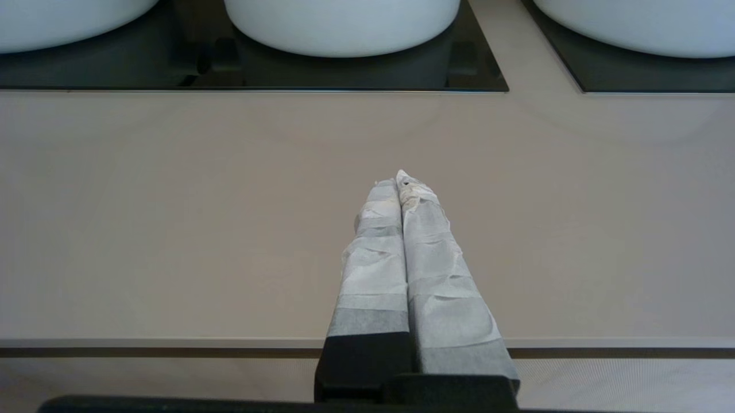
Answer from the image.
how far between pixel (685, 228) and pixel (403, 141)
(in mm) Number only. 240
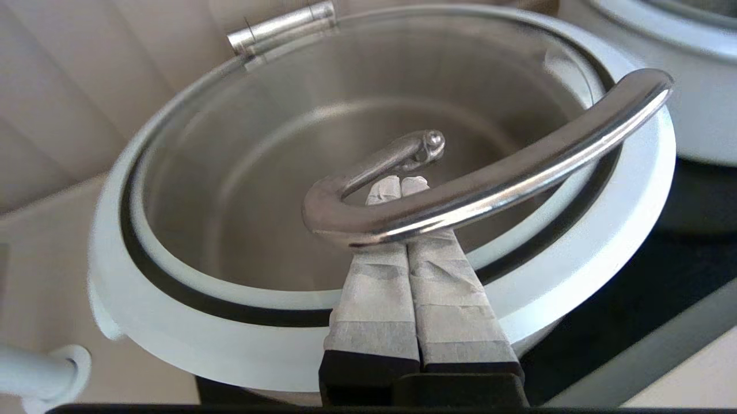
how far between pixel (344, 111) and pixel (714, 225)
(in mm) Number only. 369
